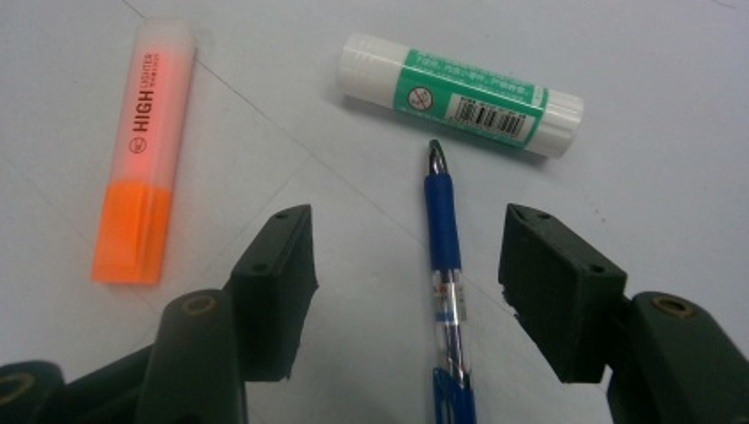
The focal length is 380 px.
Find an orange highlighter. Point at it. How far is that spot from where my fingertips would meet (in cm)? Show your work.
Where the fingertips would meet: at (403, 241), depth ≈ 11.2 cm
Orange highlighter: at (128, 255), depth ≈ 15.0 cm
Ahead = object depth − fingertip depth = 15.0 − 11.2 = 3.8 cm
Right of the fingertips ≈ -10.5 cm
Down from the fingertips ≈ 0.9 cm
Straight-line distance = √(ahead² + right² + down²) = √(3.8² + (-10.5)² + 0.9²) = 11.2 cm
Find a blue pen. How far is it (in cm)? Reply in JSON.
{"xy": [451, 375], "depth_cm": 13.8}
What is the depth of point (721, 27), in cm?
17.5
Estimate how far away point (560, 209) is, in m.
0.160
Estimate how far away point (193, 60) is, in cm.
18.2
